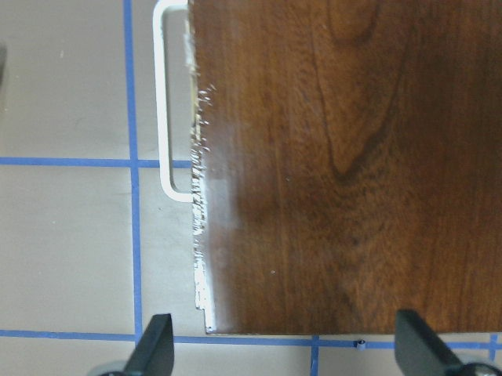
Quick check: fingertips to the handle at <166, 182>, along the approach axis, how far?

Approx. 157 millimeters.

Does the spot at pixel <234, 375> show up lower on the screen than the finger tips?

Yes.

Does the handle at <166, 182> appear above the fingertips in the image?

Yes.

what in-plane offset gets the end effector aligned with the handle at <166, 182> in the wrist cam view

Left: 88 millimeters and up: 46 millimeters.

